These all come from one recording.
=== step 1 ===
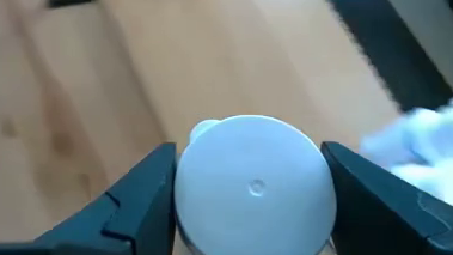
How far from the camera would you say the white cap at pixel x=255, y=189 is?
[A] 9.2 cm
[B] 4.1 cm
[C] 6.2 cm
[A]

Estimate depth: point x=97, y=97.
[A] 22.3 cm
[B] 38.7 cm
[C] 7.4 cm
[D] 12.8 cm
[B]

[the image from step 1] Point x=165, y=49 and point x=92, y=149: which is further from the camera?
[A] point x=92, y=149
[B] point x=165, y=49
[A]

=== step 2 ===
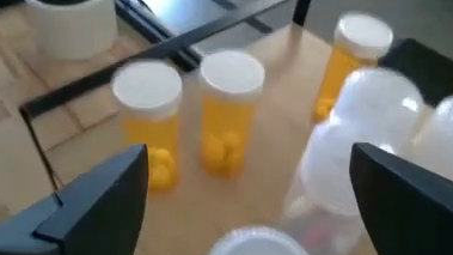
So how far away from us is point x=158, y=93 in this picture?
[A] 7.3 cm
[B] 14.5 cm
[B]

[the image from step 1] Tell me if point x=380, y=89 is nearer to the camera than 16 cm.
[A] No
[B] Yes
[A]

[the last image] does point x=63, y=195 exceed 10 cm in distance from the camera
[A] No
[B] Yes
[A]

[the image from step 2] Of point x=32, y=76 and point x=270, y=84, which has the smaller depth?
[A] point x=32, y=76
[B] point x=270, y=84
[B]

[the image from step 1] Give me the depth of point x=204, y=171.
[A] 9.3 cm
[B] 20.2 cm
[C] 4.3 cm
[A]

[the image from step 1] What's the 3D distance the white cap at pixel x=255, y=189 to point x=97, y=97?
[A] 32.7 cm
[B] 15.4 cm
[A]

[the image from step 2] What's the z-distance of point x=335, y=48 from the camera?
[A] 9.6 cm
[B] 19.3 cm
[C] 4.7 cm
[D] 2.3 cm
[B]

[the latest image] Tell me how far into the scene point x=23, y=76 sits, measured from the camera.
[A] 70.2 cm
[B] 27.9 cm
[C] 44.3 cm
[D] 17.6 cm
[C]

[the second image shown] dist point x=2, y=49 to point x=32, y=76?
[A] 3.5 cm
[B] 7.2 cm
[B]

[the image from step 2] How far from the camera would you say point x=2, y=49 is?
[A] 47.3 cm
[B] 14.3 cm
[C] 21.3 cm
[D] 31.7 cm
[A]

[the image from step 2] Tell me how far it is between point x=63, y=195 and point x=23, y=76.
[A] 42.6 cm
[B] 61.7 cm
[A]

